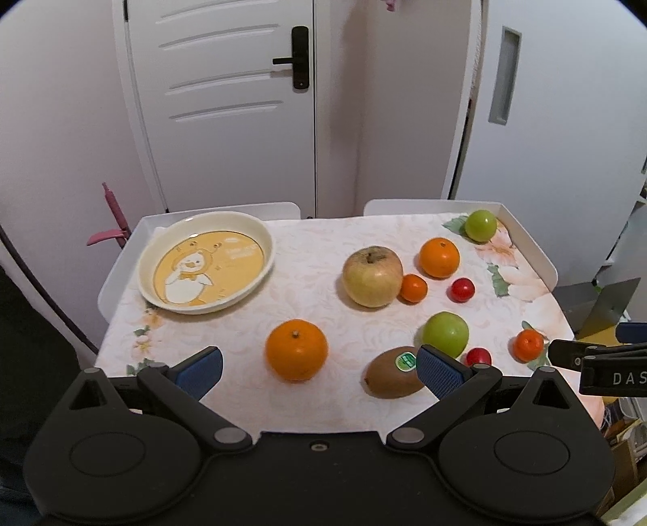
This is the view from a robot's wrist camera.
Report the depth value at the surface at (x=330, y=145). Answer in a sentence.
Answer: It's about 48.0in away.
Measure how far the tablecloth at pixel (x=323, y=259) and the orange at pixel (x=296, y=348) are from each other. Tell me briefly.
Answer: About 7.0in.
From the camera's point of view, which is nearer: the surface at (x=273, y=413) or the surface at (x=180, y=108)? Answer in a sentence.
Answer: Pretty sure it's the surface at (x=273, y=413).
